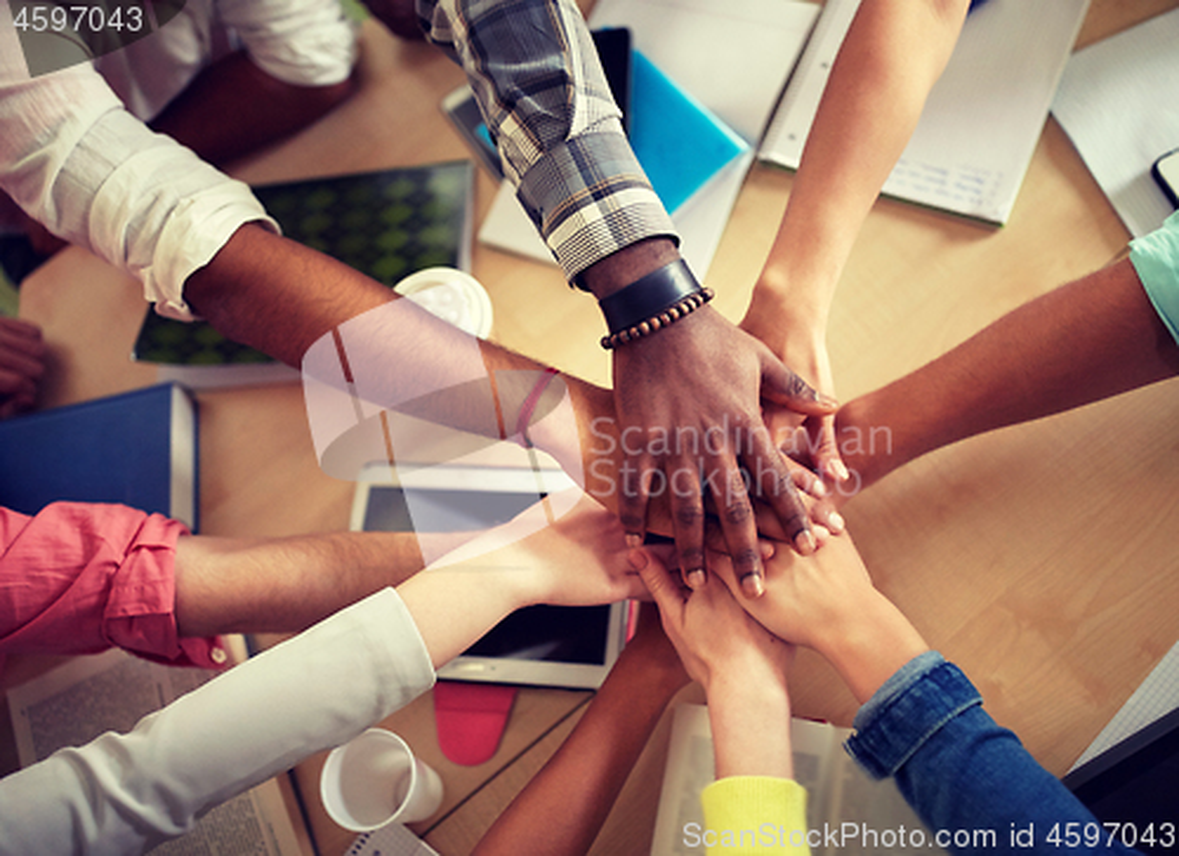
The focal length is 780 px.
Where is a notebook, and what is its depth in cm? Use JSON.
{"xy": [345, 234], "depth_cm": 69.2}
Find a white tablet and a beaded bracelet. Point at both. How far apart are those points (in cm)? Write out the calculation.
White tablet: at (477, 510), depth ≈ 61.0 cm
Beaded bracelet: at (651, 303), depth ≈ 52.7 cm
Offset across the image ≈ 19.8 cm
Depth offset = 61.0 - 52.7 = 8.3 cm
Total distance = √(offset across the image² + depth offset²) = √(19.8² + 8.3²) = 21.5 cm
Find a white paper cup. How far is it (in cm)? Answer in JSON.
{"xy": [378, 784], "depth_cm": 54.3}
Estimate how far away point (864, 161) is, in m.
0.592
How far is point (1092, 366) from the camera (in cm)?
53.4
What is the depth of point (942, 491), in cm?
57.6
